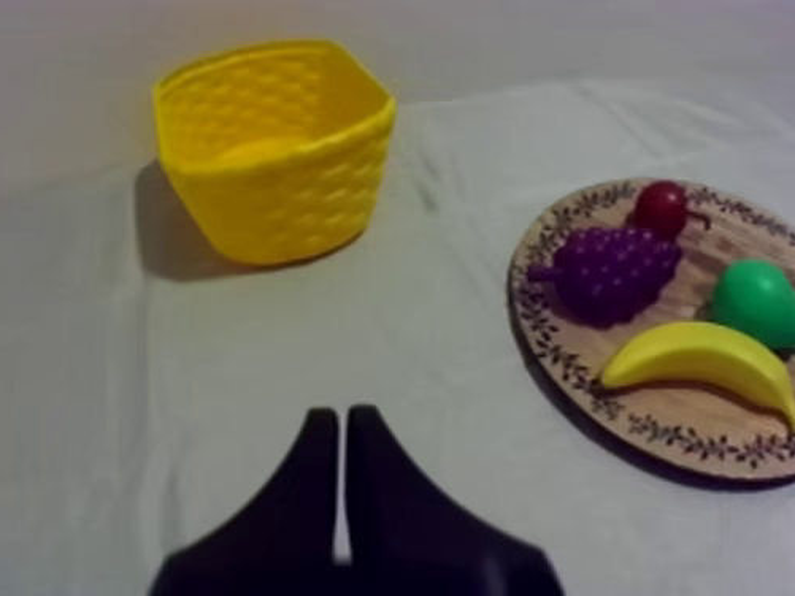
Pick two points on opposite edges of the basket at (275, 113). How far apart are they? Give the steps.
True span ≈ 17.1 cm
Edge pixels: (167, 171), (389, 134)
Span in pixels = √((389 − 167)² + (171 − 134)²) = 225 px
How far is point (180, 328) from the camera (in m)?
0.477
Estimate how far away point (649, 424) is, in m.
0.351
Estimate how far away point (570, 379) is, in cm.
38.6
